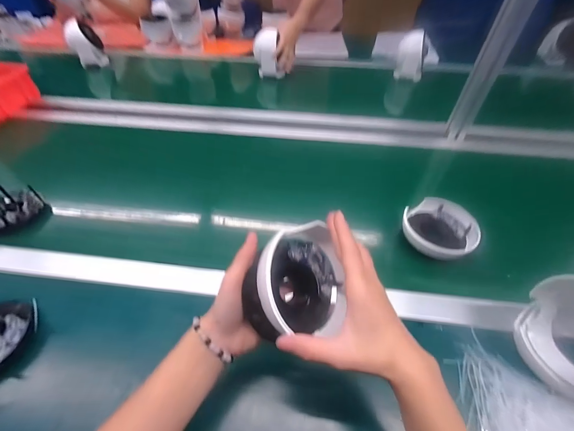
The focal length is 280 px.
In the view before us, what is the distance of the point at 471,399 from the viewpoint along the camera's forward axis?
1.069 feet

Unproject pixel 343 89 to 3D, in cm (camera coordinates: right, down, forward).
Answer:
(23.8, -52.7, 116.5)

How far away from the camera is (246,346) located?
27.5 cm

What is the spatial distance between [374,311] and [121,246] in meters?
0.858

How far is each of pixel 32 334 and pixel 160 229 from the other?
1.925ft

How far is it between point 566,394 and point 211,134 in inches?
44.91

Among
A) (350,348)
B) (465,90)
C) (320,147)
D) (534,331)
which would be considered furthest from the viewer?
(320,147)

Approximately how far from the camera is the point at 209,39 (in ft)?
3.912

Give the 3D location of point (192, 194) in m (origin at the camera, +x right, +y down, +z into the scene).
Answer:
(-0.387, -0.085, 1.137)

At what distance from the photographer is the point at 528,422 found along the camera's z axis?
305mm

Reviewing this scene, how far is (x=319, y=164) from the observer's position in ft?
3.832

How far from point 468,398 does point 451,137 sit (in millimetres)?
595

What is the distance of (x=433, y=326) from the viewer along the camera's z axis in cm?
38.3

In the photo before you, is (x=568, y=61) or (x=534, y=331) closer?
(x=534, y=331)

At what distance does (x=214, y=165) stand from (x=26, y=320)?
2.778 ft

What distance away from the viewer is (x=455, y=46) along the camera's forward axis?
1349mm

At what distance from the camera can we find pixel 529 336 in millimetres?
354

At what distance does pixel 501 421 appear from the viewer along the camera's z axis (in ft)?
1.007

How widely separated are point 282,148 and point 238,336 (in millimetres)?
965

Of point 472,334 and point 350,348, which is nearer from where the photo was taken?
point 350,348

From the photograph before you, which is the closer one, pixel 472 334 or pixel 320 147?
pixel 472 334

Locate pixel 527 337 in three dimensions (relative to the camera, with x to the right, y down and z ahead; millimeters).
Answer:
(307, 156, 354)

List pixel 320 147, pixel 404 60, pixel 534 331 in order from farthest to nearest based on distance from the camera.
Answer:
pixel 320 147
pixel 404 60
pixel 534 331
